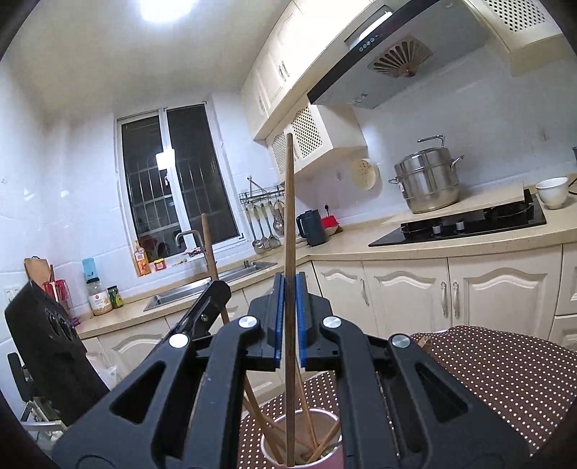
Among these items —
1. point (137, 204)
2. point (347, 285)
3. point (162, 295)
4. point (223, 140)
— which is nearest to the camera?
point (347, 285)

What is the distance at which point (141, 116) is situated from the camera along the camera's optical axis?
1451 mm

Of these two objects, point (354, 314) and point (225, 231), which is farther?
point (225, 231)

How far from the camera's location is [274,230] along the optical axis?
1.76 meters

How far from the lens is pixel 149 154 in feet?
4.86

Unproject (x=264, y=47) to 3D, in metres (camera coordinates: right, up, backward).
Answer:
(-0.183, 1.260, -1.230)

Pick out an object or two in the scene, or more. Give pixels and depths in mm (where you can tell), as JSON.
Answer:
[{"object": "pink cylindrical cup", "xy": [301, 444]}, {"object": "brown white-dotted table", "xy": [505, 375]}, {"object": "darker wooden chopstick", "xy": [289, 202], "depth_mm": 140}]

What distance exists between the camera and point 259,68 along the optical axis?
137.1 centimetres

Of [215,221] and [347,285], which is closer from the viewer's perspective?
[347,285]

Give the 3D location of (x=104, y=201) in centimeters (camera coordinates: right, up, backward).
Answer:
(-132.4, 15.3, -117.7)

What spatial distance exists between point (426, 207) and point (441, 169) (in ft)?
0.55

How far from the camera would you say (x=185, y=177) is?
159.3cm

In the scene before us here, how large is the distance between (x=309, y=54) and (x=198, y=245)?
1.47 meters

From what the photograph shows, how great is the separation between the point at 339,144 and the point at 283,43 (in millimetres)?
762

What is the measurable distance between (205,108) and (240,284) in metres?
1.57

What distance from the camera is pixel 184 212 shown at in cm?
154.6

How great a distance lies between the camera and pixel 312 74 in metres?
1.05

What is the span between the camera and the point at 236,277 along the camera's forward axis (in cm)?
121.1
